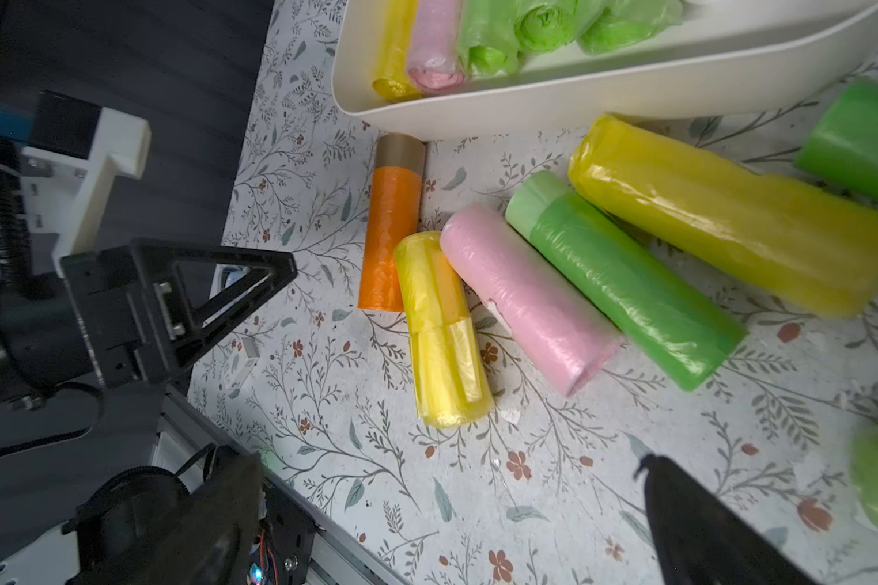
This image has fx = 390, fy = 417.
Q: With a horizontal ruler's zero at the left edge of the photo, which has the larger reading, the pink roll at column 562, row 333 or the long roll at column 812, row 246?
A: The long roll
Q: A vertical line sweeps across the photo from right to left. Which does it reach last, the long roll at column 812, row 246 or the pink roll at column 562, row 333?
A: The pink roll
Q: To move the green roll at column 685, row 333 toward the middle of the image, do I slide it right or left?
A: Left
